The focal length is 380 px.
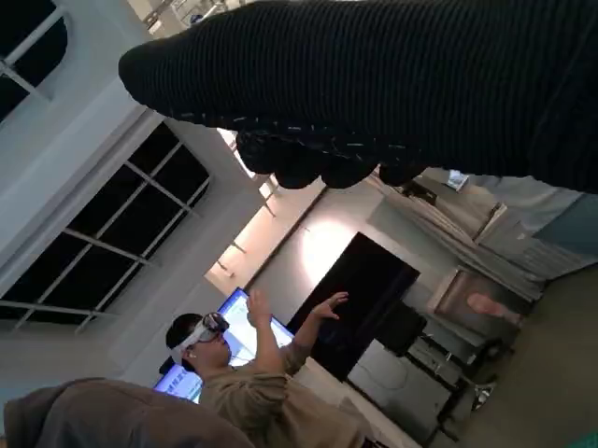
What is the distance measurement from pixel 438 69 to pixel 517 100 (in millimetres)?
12

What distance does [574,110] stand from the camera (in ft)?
0.163

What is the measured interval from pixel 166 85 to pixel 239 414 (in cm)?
91.6

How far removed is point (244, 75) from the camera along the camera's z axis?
72mm

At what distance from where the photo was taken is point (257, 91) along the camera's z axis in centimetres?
7.2

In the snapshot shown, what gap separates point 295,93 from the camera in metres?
0.069

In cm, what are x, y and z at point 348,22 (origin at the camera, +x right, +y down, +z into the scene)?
(0.9, -3.4, 6.4)

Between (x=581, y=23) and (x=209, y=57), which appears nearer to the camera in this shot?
(x=581, y=23)

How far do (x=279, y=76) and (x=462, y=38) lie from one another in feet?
0.101

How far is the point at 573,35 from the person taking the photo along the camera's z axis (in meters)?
0.049

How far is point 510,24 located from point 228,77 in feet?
0.160

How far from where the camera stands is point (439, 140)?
0.204ft

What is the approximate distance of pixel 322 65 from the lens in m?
0.065

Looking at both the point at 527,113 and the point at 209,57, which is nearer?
the point at 527,113

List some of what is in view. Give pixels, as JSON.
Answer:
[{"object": "person", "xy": [244, 374]}]

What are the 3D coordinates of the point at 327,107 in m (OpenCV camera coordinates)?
(0.005, -0.021, 0.068)

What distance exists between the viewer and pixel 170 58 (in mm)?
79
